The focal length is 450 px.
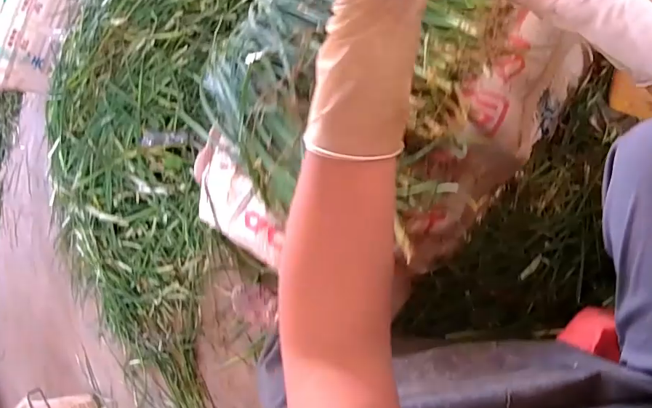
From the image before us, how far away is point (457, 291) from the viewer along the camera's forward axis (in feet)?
2.295

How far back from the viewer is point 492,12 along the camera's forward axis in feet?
1.605

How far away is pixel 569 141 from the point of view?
75.0cm

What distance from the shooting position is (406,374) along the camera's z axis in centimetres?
49.4

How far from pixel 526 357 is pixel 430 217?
0.229 metres

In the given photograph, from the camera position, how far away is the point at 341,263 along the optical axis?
0.284 meters

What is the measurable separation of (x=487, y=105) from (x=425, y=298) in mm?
343

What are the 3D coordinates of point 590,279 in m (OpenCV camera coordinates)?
(0.423, 0.124, 0.624)

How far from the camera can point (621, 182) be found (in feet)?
1.099

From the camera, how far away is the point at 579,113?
750 mm

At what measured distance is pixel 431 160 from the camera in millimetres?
538

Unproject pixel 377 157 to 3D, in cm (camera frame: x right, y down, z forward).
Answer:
(3.1, -2.8, 27.3)

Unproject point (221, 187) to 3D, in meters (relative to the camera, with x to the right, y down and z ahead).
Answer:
(-0.170, -0.026, 0.707)

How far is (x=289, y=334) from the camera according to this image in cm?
29.6
